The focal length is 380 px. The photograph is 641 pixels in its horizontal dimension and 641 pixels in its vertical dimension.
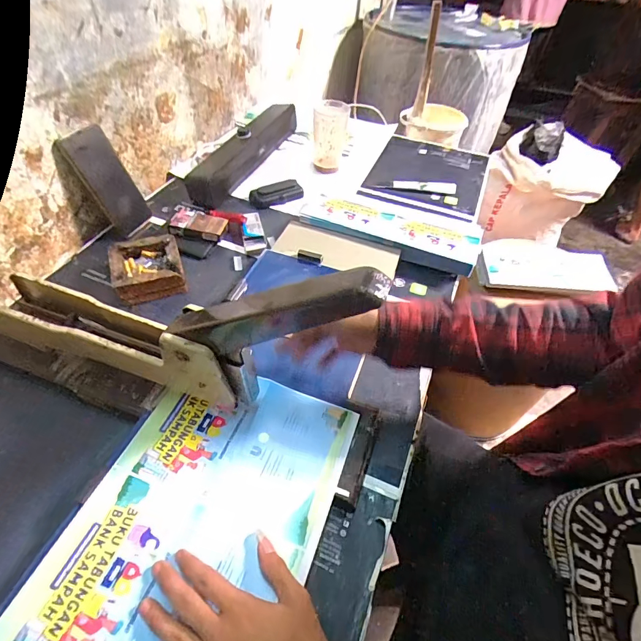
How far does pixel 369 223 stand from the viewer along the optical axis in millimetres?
665

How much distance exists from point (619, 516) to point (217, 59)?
996mm

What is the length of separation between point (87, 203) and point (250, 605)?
631mm

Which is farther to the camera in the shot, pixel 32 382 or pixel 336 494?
pixel 32 382

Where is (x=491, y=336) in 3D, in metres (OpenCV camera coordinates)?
(0.166, 0.015, 0.372)

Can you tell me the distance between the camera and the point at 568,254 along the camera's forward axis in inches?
39.50

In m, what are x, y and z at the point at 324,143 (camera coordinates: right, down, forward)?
(0.008, -0.361, 0.783)

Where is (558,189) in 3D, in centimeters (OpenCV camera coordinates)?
(89.5, -49.4, 144.1)

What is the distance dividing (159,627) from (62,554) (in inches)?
4.54

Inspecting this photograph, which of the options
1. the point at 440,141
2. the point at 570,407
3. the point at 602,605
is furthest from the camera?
the point at 440,141

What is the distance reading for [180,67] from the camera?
2.430ft

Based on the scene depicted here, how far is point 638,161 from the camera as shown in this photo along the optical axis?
2174 millimetres

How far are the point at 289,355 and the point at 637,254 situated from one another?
2.56 meters

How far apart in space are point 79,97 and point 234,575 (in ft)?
2.22

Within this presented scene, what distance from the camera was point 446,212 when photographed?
75.8cm

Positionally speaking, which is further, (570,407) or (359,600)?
(570,407)

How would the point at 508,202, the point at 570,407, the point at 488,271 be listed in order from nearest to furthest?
the point at 570,407, the point at 488,271, the point at 508,202

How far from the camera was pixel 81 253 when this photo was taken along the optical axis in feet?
2.12

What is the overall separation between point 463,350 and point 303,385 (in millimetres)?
193

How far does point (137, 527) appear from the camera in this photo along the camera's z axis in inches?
14.27

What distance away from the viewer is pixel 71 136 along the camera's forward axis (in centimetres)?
57.6

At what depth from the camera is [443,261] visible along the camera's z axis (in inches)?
24.84
